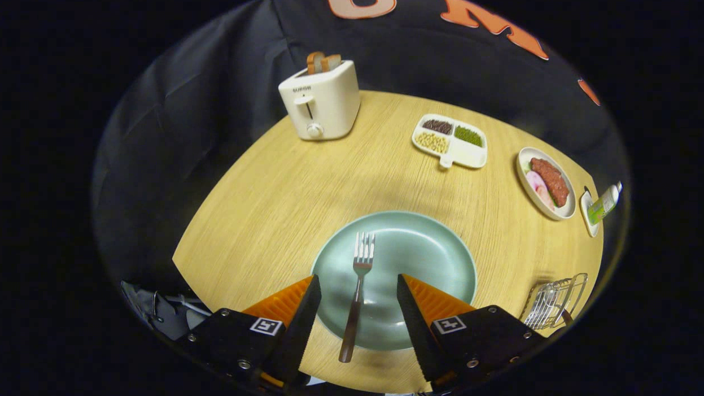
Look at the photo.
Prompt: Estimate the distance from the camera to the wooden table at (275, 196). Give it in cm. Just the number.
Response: 33.1

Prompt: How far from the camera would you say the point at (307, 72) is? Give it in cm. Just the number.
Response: 31.2

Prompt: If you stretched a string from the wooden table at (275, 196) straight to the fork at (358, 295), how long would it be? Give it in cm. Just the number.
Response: 24.6

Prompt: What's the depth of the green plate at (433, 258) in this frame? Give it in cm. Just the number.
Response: 21.6

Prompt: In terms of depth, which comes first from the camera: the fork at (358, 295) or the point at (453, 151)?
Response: fork at (358, 295)

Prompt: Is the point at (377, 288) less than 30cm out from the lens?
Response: yes

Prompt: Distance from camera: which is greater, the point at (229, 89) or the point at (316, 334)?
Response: point at (229, 89)

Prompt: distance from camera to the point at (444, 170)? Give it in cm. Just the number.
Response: 31.2

